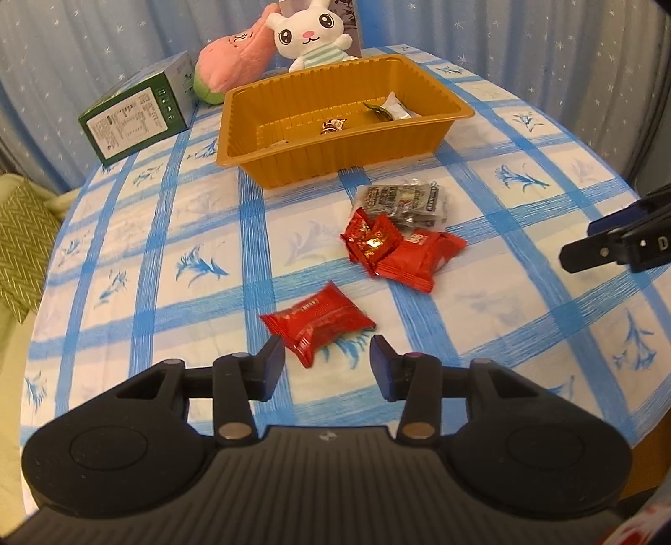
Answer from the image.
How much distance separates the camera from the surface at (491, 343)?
about 0.199 m
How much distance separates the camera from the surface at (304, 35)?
about 0.418 m
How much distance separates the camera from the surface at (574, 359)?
about 0.173 m
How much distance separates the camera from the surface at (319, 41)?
about 0.426 m
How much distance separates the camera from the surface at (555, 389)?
about 0.166 m
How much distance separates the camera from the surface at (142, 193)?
about 0.391 m
